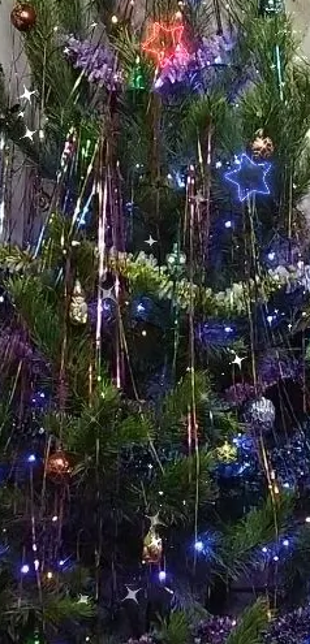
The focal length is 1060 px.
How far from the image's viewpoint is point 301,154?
179cm

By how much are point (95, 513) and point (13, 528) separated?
0.14 metres

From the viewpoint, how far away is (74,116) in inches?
71.3

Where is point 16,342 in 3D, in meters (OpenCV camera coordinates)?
(-0.23, 0.03, 1.74)

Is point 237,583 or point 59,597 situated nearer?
point 59,597

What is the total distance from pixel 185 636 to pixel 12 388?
0.50m

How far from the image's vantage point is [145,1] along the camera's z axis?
1.91 meters

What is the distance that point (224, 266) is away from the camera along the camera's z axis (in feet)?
6.12

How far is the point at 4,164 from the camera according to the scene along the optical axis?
81.6 inches

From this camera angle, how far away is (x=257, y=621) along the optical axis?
1546 millimetres

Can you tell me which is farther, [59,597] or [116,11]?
[116,11]

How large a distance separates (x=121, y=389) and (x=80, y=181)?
1.20 feet

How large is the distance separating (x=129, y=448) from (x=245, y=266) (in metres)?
0.38

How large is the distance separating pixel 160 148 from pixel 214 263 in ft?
0.73

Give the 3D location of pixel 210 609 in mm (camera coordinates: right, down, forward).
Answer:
(101, 526, 1941)

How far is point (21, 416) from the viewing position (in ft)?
5.76

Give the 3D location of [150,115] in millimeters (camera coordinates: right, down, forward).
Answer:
(-8, -355, 1805)

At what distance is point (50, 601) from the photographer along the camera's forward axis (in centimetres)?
158

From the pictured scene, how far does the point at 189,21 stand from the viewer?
1.87 m

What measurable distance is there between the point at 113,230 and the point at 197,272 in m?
0.16
